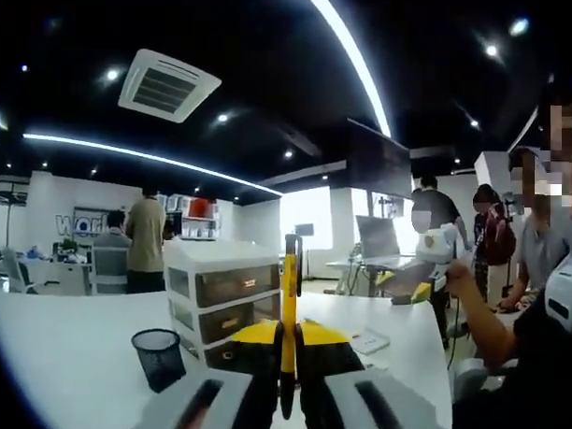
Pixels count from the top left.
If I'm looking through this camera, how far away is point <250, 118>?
277.8 cm

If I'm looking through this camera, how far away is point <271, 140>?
348.0 cm

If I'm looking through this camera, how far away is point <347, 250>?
472.6 cm

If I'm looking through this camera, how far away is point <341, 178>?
488.3 cm

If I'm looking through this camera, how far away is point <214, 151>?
364.8 cm

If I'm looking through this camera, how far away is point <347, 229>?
483.6 cm

